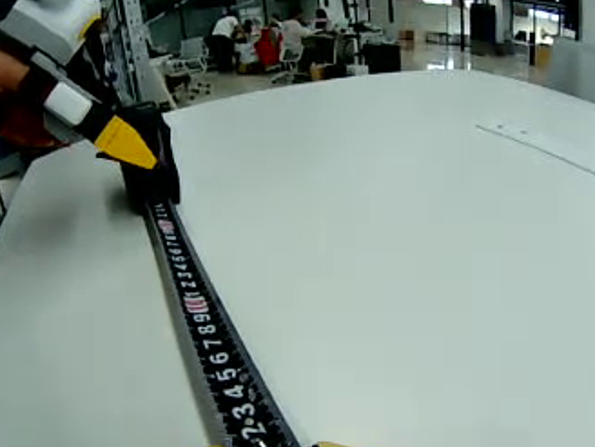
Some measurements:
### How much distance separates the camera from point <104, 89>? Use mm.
Estimated at 1064mm.

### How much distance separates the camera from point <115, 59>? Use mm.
Estimated at 1403mm.

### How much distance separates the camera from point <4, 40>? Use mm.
Estimated at 190mm.

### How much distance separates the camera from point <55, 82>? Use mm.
Estimated at 217mm.

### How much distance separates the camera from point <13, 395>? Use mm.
Estimated at 141mm.

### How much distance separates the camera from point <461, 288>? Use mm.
Estimated at 193mm.

